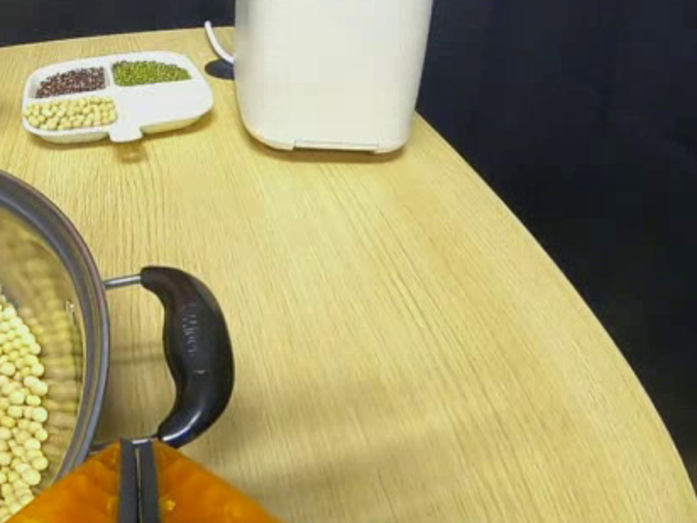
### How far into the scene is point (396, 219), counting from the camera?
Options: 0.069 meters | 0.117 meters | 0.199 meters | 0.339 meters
0.339 meters

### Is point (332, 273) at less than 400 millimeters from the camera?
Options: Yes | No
Yes

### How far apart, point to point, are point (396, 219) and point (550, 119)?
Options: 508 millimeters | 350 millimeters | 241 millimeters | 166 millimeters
508 millimeters

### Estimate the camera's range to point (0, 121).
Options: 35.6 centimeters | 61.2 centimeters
35.6 centimeters

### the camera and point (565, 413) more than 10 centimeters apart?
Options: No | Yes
Yes

